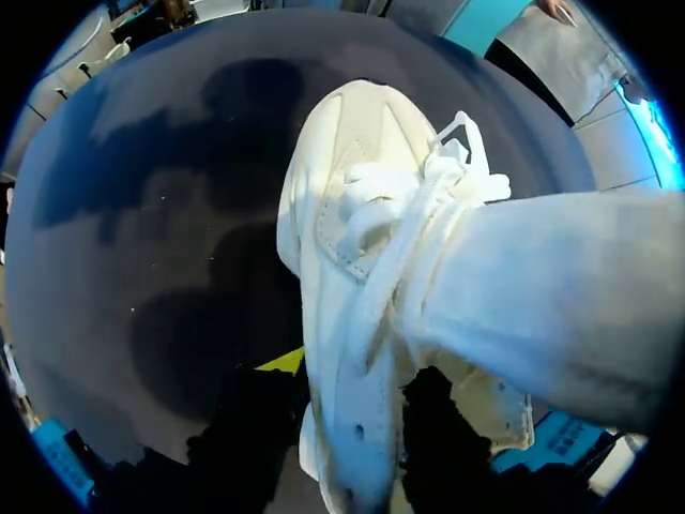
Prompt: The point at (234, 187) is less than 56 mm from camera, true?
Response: no

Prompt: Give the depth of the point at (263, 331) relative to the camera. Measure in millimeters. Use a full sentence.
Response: The z-distance from the camera to the point at (263, 331) is 134 mm.

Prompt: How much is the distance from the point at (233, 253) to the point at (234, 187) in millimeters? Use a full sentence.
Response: Taking depth into account, the point at (233, 253) and the point at (234, 187) are 45 mm apart.

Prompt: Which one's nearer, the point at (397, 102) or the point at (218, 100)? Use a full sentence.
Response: In this photo, of the point at (397, 102) and the point at (218, 100), the one closer to the camera is the point at (397, 102).

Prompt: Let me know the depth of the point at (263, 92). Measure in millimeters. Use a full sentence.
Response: Relative to the camera, the point at (263, 92) sits at a depth of 142 mm.

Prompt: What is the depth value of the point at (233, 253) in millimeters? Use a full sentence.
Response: The point at (233, 253) sits 133 mm from the camera.

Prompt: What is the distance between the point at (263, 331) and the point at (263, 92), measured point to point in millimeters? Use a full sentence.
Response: The distance separating the point at (263, 331) and the point at (263, 92) is roughly 187 mm.

